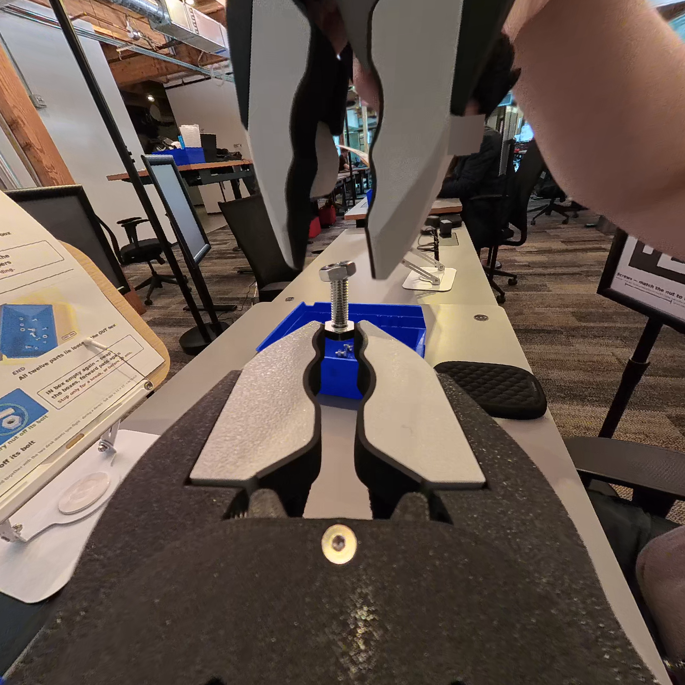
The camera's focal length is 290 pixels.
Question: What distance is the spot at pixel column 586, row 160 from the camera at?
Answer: Around 8.1 inches.

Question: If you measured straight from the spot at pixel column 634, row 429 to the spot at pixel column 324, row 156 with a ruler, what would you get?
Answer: Around 67.8 inches.

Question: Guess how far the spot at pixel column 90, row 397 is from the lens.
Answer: Around 14.0 inches.

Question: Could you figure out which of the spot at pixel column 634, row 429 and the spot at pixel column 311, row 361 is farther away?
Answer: The spot at pixel column 634, row 429.

